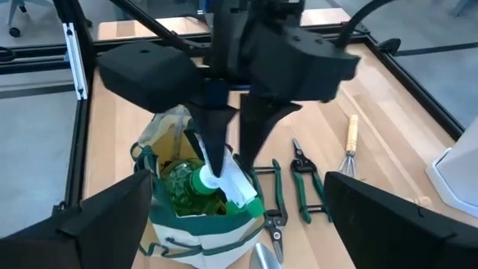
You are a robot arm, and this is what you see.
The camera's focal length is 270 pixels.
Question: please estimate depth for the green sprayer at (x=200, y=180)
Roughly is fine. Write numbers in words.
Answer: twenty-eight centimetres

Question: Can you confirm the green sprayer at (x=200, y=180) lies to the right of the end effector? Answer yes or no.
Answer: no

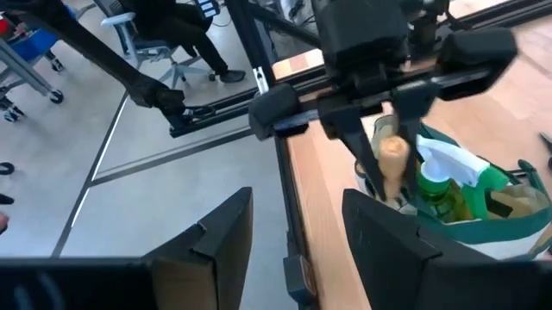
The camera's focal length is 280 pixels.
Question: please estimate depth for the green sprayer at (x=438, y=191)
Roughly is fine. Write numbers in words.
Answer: twenty-eight centimetres

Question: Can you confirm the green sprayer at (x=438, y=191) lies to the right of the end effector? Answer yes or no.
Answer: yes

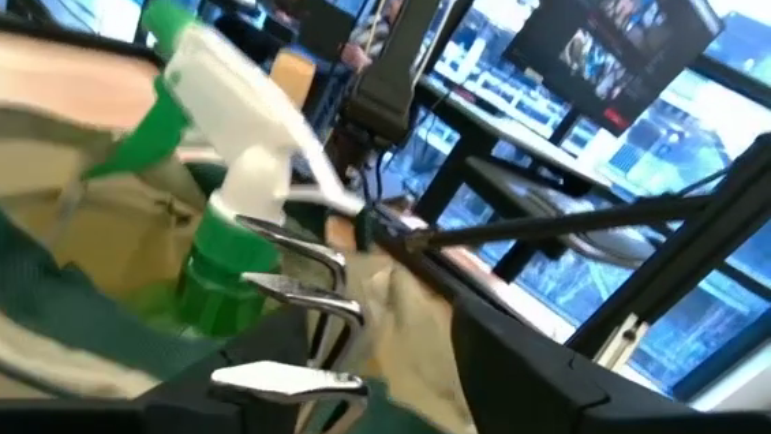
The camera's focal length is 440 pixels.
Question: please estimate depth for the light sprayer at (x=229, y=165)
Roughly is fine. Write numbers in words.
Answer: thirteen centimetres

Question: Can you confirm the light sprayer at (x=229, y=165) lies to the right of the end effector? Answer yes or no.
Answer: no

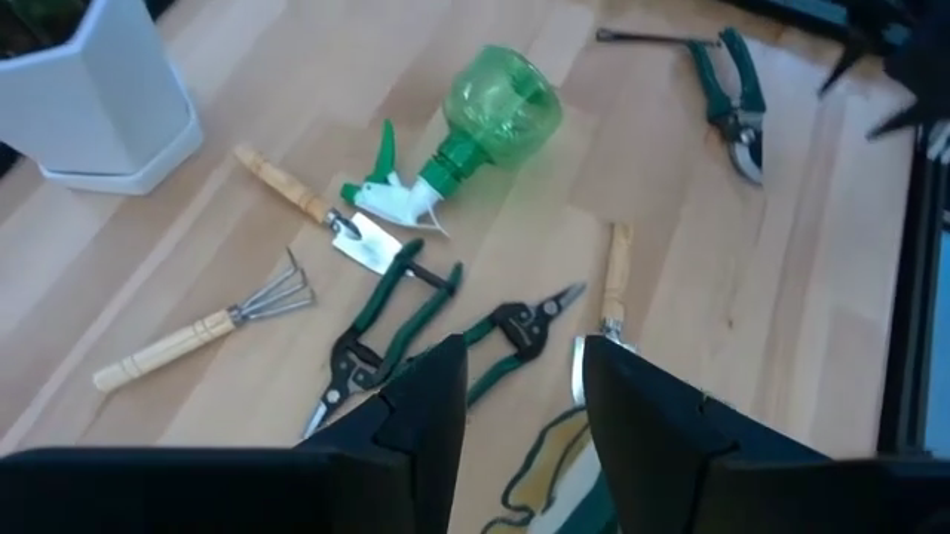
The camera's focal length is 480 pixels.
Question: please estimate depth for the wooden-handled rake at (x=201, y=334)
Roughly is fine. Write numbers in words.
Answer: thirty-four centimetres

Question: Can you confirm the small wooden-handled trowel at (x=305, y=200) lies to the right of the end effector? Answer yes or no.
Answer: no

